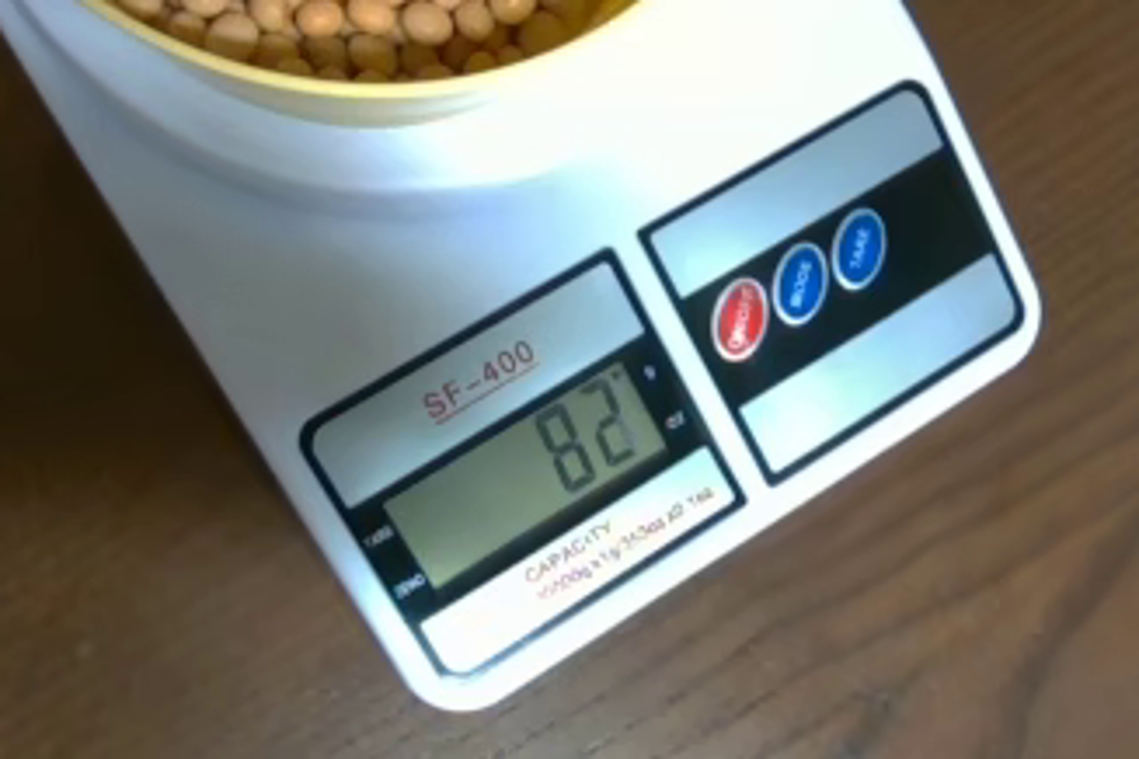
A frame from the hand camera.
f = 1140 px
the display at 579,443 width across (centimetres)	1.8
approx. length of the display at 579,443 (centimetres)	5.1
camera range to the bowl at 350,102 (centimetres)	16.2
